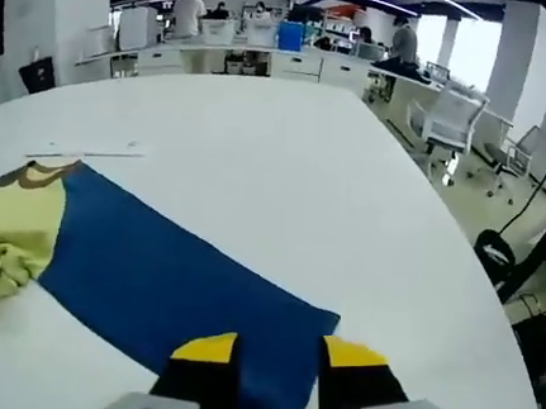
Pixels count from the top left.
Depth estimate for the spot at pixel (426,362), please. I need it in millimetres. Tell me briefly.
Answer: The depth of the spot at pixel (426,362) is 154 millimetres.
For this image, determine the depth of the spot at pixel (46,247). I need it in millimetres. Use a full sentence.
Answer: The spot at pixel (46,247) lies at roughly 197 millimetres from the camera.
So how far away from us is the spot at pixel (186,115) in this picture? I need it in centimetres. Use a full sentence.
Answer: Measured from the camera, the spot at pixel (186,115) is 49.5 centimetres away.
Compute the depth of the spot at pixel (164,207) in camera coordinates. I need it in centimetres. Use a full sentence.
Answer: The spot at pixel (164,207) is at a depth of 27.3 centimetres.
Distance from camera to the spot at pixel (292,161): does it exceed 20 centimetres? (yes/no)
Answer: Yes.
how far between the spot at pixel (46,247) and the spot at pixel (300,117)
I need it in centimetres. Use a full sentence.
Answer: A string stretched from the spot at pixel (46,247) to the spot at pixel (300,117) would measure 49.9 centimetres.
